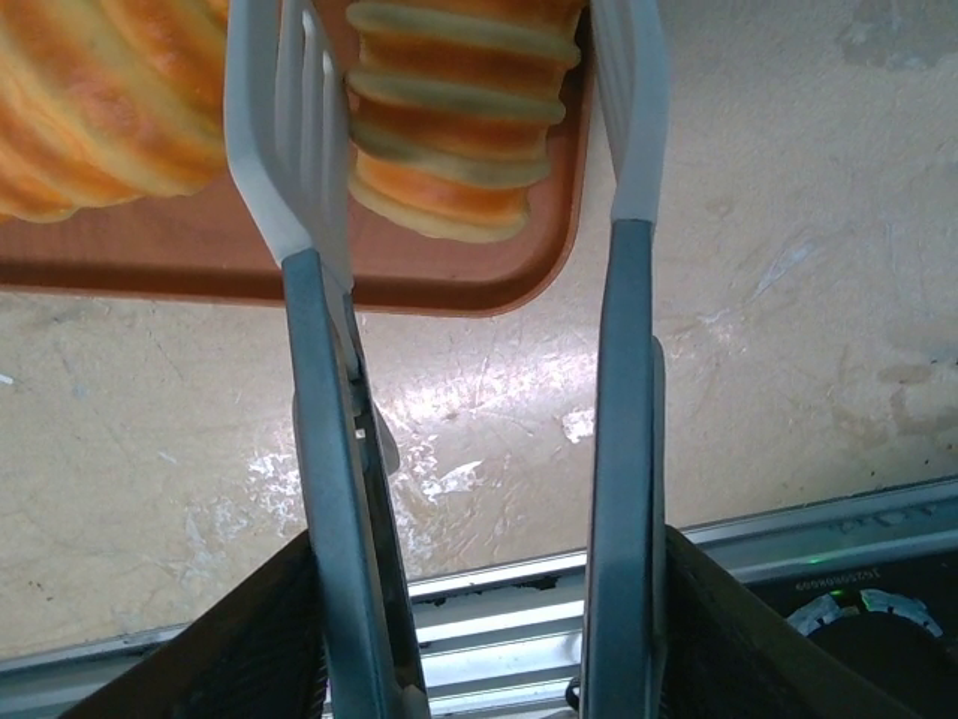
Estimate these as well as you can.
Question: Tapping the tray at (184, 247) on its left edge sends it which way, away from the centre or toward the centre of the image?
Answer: toward the centre

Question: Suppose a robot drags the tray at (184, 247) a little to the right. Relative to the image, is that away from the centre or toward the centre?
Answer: toward the centre

